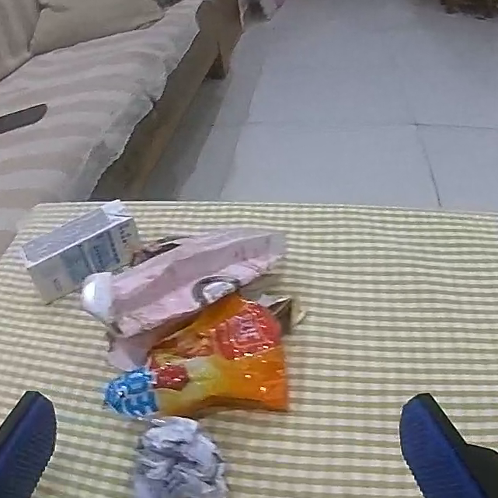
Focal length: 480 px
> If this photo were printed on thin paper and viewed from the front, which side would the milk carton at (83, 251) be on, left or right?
left
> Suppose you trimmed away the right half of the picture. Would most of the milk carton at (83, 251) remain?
yes
